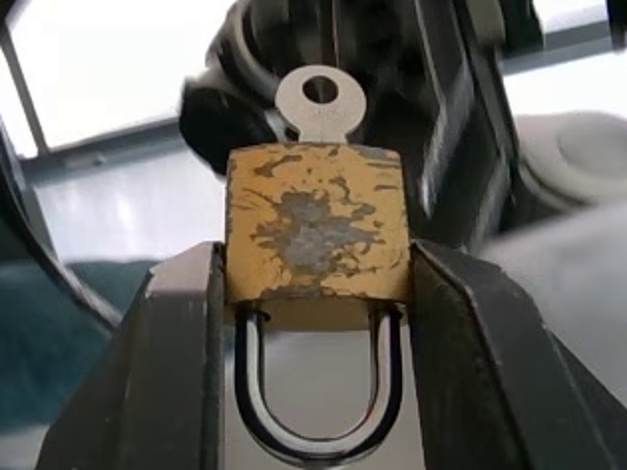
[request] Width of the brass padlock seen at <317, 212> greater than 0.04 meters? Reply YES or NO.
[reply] NO
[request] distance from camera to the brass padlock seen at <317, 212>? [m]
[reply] 0.102 meters
